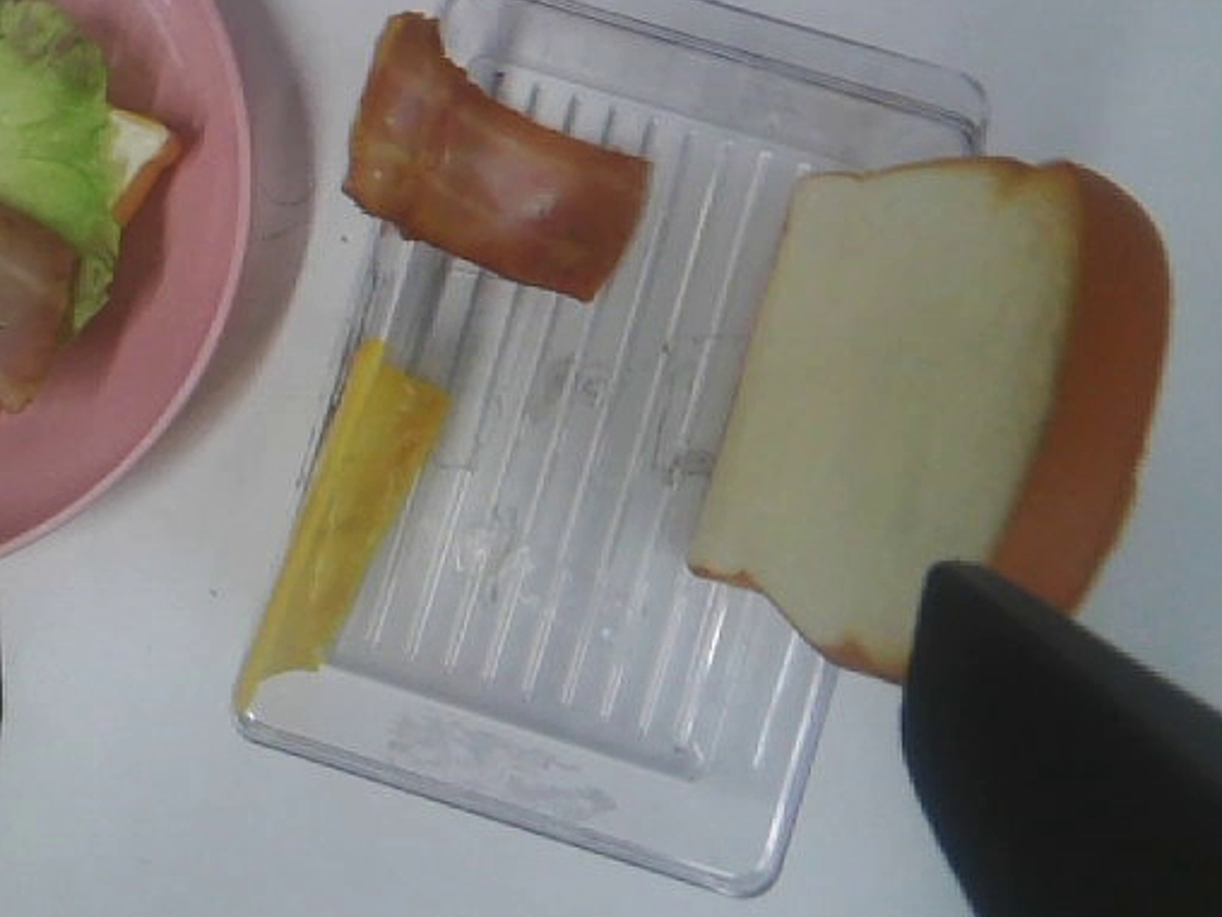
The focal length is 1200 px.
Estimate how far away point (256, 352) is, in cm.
32.5
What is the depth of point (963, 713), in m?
0.110
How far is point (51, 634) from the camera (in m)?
0.324
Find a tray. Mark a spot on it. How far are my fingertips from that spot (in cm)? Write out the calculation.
Where the fingertips would meet: pixel (462, 644), depth: about 12.0 cm
Tray: pixel (532, 670), depth: about 32.4 cm
Ahead = object depth - fingertip depth = 32.4 - 12.0 = 20.4 cm
Right of the fingertips: about 1.9 cm
Down from the fingertips: about 6.0 cm
Distance = sqrt(ahead^2 + right^2 + down^2) = sqrt(20.4^2 + 1.9^2 + 6.0^2) = 21.3 cm
